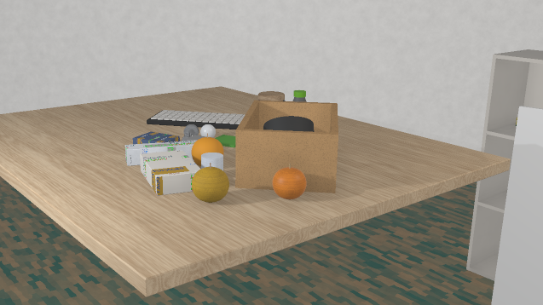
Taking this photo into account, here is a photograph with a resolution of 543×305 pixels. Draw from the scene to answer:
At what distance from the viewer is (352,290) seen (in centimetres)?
257.3

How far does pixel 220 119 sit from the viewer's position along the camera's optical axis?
5.624 ft

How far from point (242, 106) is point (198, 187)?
0.893 meters

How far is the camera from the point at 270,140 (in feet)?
3.893

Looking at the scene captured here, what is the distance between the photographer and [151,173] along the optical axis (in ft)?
3.943

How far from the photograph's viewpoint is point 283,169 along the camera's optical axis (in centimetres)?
115.2

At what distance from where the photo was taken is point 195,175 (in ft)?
3.685

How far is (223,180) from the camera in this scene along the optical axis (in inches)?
44.07

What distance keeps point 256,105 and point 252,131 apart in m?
0.243

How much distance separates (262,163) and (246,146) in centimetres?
4.6

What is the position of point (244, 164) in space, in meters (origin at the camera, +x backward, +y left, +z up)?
(-1.206, 0.055, -0.023)

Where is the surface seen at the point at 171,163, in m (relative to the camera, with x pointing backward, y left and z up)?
(-1.241, 0.206, -0.022)

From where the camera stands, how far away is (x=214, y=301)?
8.074 ft

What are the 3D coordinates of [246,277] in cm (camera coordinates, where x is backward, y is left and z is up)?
(-266.2, 10.9, -54.9)

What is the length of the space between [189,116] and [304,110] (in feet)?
1.413

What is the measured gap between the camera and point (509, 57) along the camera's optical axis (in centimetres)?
246.6
